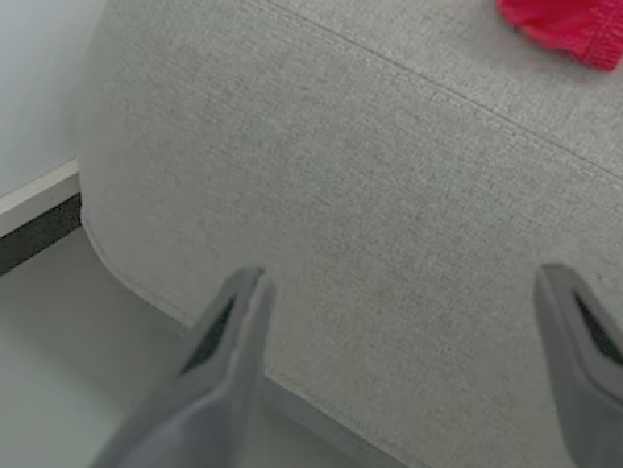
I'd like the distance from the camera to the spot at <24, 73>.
49.2 cm
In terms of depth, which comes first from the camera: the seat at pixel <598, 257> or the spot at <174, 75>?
the seat at pixel <598, 257>
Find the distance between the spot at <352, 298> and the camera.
33.5 cm
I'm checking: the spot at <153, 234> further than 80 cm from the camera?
no
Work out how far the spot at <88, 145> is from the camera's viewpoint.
40.8 cm
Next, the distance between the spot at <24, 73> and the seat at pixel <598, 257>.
42.1 cm
